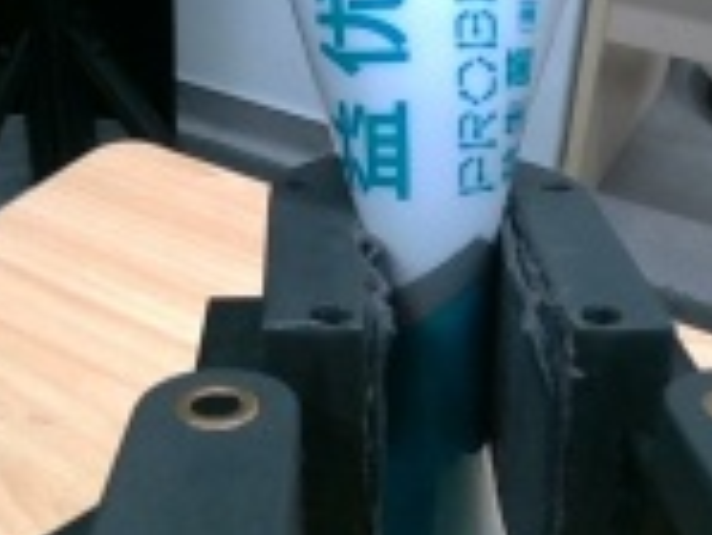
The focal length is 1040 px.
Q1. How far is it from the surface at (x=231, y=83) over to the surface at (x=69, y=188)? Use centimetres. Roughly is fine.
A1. 116 centimetres

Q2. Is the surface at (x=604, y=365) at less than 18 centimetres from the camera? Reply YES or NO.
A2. YES

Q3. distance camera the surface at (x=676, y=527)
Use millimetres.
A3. 74 millimetres

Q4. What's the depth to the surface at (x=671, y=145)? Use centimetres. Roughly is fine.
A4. 185 centimetres

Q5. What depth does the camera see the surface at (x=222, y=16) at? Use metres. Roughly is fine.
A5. 1.65 metres

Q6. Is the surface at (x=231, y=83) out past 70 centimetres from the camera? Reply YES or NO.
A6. YES

